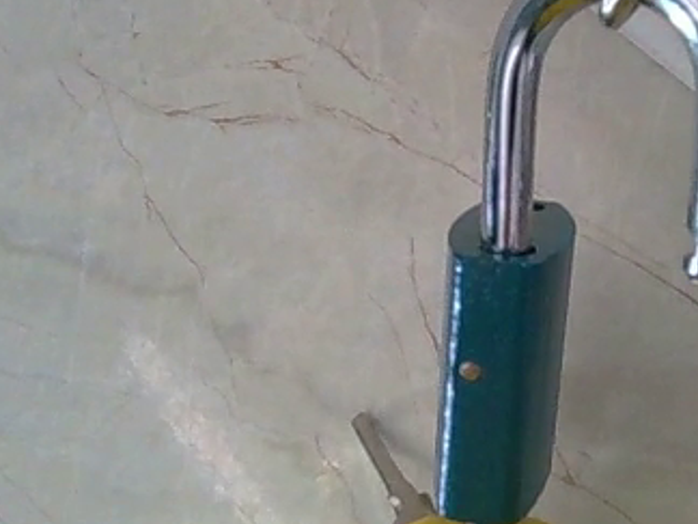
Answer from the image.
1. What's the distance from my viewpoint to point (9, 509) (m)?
It's 0.139 m away.
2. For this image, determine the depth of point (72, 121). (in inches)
5.6 in from the camera.
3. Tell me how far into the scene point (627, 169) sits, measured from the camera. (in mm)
Approximately 109 mm.
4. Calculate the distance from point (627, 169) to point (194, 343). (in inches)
It's about 2.7 in.
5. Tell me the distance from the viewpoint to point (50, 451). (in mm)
About 137 mm.
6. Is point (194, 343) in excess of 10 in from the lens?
nope
